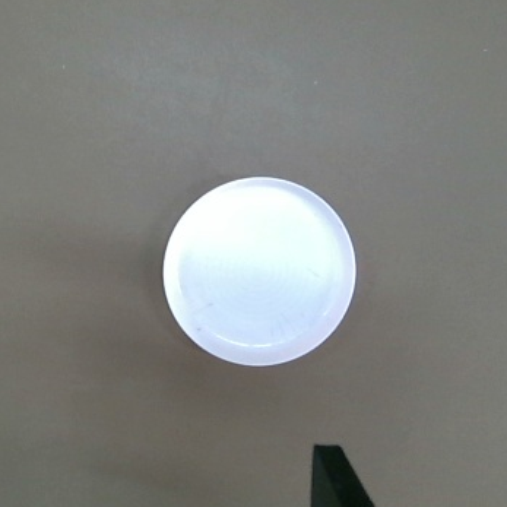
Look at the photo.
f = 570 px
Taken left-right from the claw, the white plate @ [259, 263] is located 83 millimetres right.
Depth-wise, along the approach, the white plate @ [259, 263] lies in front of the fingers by 396 millimetres.
